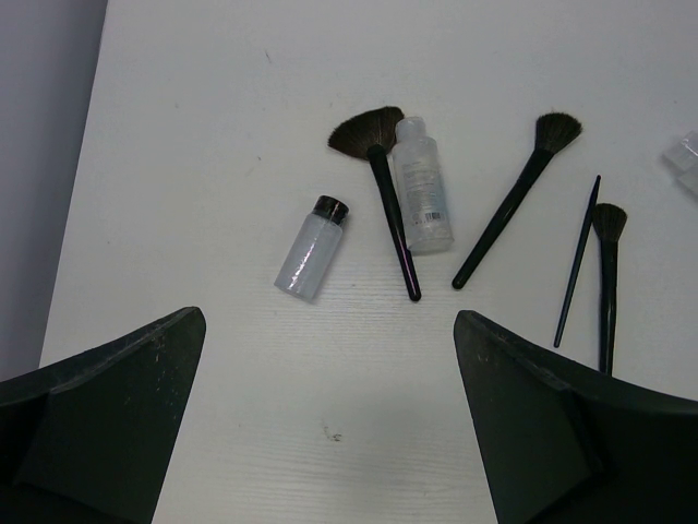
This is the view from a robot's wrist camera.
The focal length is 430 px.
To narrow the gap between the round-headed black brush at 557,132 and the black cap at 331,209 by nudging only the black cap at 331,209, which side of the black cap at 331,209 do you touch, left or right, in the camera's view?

left

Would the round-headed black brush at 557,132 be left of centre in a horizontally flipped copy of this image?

yes

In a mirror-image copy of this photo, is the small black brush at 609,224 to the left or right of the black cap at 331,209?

left

